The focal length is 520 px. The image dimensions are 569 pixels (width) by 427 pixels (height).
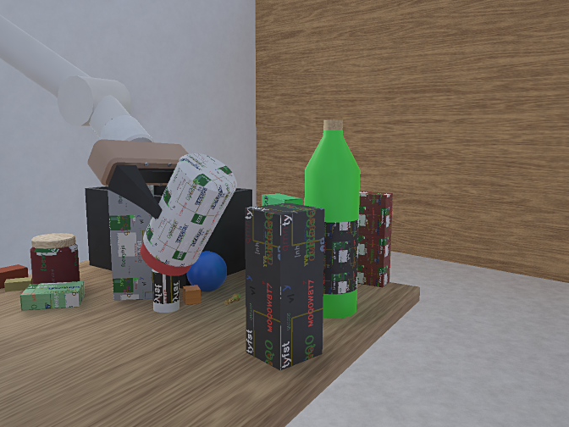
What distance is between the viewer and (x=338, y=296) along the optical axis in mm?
817

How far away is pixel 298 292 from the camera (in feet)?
2.122

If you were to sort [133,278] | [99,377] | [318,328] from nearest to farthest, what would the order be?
[99,377], [318,328], [133,278]

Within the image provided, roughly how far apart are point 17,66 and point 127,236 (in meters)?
0.319

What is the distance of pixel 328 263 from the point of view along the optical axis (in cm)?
80.8

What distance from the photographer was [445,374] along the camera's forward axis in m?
2.274

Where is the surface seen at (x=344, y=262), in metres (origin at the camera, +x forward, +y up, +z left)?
(0.810, -0.076, -0.093)

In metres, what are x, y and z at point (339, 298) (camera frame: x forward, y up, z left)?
(0.818, -0.134, -0.086)

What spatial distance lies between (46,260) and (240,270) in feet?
1.226

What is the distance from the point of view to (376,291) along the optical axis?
96.3 centimetres

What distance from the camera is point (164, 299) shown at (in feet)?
2.759

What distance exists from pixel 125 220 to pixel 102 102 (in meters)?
0.267

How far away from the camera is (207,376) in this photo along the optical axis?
62.8cm

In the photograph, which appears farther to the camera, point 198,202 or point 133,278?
point 133,278

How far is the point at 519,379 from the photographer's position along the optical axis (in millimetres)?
2231

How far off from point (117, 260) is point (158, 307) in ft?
0.394

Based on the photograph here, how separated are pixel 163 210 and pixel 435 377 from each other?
1992 millimetres

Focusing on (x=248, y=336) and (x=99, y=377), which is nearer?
(x=99, y=377)

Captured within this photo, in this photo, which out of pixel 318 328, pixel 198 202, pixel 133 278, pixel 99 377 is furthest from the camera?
pixel 133 278

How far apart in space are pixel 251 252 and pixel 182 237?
119mm

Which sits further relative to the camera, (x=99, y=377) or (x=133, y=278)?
(x=133, y=278)

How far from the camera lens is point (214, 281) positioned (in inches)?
36.42

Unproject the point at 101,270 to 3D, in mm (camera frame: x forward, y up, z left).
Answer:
(1093, -121, 388)
